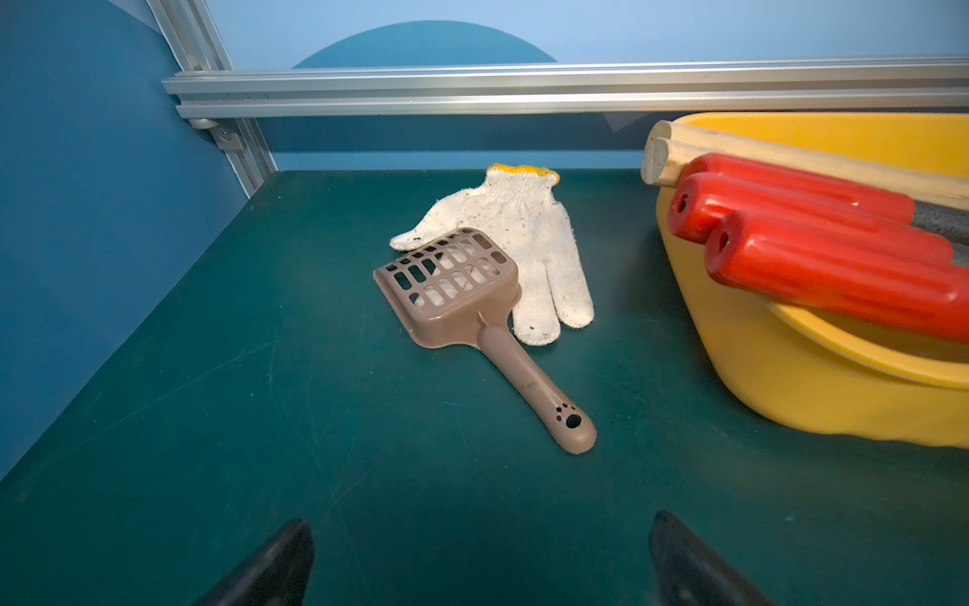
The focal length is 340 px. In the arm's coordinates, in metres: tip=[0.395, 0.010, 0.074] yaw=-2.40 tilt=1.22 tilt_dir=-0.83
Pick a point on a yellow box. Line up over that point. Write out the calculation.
Yellow box: pixel (829, 373)
Where the gripper would land: (481, 572)
Offset right in the picture ≈ 0.139 m
Offset up in the picture ≈ 0.051 m
Picture right, in the arm's axes = (cos(yaw), sin(yaw)) = (cos(-2.40), sin(-2.40)) = (-0.737, -0.675)
Picture up, in the arm's axes = (-sin(yaw), cos(yaw)) = (0.675, -0.737)
Move = offset right × picture right + offset up × picture up = 0.139 × (-0.737, -0.675) + 0.051 × (0.675, -0.737) = (-0.068, -0.131) m
Target = tip + move = (0.395, 0.010) + (-0.068, -0.131) = (0.327, -0.121) m
Length of the move = √((-0.068)² + (-0.131)²) = 0.148 m
Lined up to begin with (within 0.02 m)? 0.148 ≥ 0.02, so no
